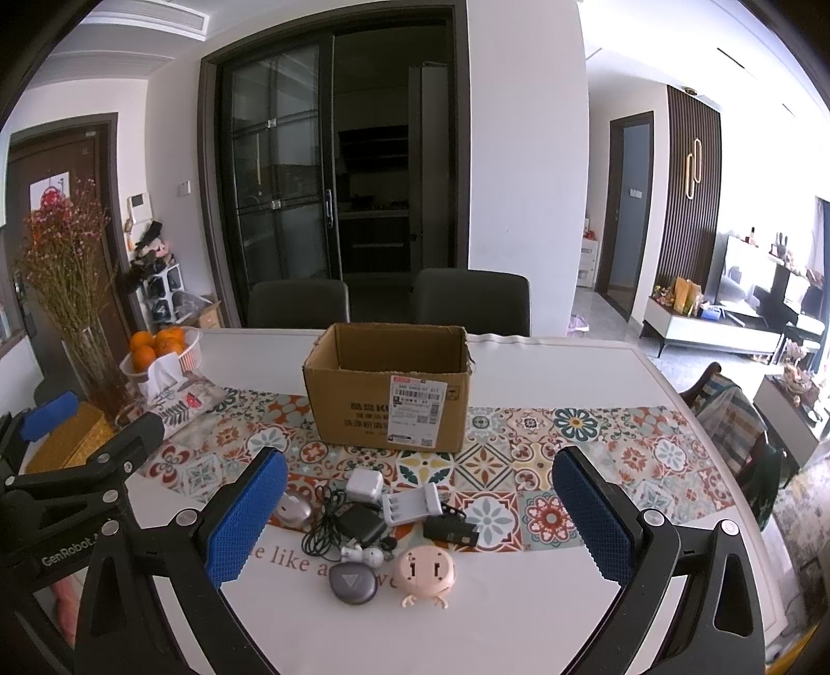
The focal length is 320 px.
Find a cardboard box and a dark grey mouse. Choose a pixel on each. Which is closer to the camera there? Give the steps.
Cardboard box: at (382, 385), depth ≈ 42.9 cm
Dark grey mouse: at (353, 582), depth ≈ 28.6 cm
Compare the depths: 28.6 < 42.9
Closer: dark grey mouse
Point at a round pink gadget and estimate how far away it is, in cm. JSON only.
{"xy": [425, 570], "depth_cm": 29.5}
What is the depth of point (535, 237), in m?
1.465
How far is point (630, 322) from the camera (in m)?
2.651
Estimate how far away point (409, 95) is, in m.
1.319
